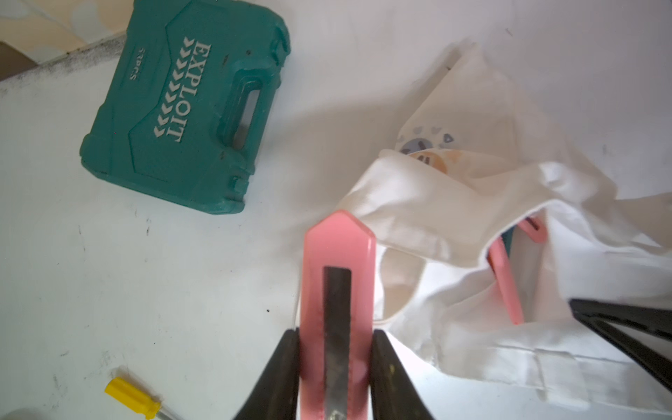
**what depth is the green EXPLOIT tool case at <182, 109> at
Report lengths in mm. A rough figure will do. Reply in plain English.**
That's 274 mm.

**Camera-to-spot at <351, 335> range (mm)? A rough figure will do. Reply in plain English.**
81 mm, roughly.

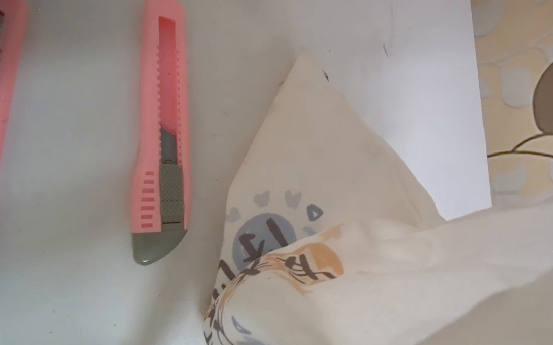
**what depth is the small pink knife at <160, 126> at
Report lengths in mm. A rough figure will do. Reply in plain English.**
That's 229 mm.

**Camera-to-spot at <301, 17> range (mm)? A rough figure will do. Reply in plain English.**
306 mm, roughly.

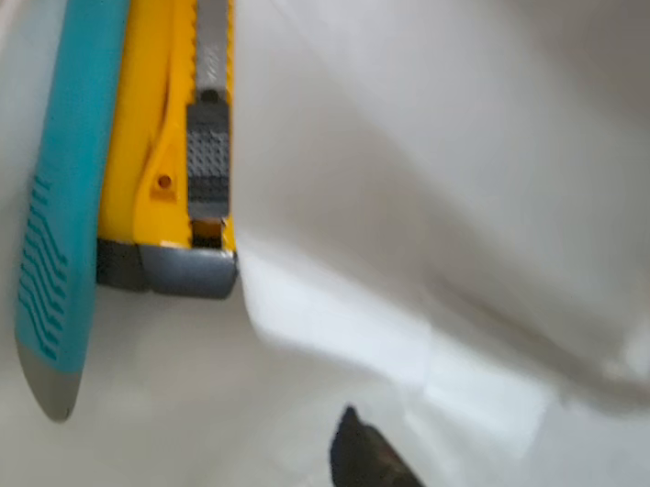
**what depth is the spot at <97, 57> at
Report lengths in mm. A rough figure will do. Reply in plain English.**
That's 168 mm.

**Camera-to-yellow art knife at <177, 36> range (mm)? A rough figure will do. Reply in plain English.**
175 mm, roughly.

